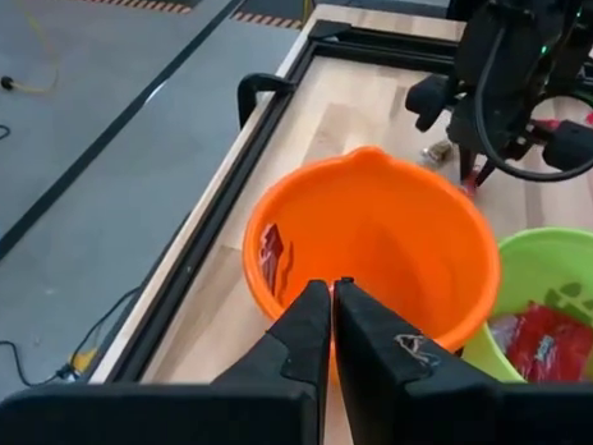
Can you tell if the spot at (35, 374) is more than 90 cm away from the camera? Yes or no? yes
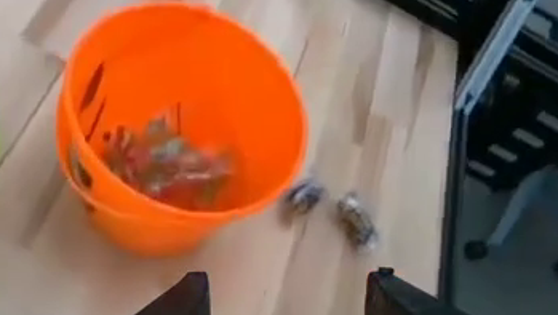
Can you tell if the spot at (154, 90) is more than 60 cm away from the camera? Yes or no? no
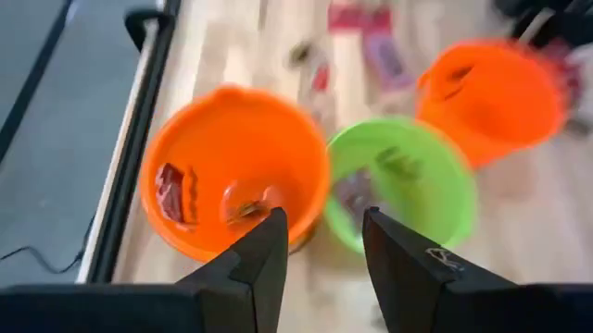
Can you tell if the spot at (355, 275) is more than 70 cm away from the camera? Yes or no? no
